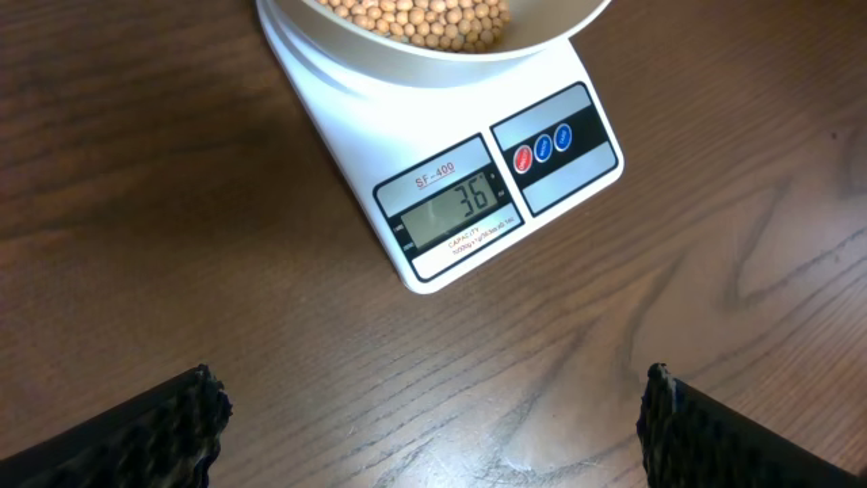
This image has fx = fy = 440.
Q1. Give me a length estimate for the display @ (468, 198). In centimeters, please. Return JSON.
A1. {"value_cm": 5.1}

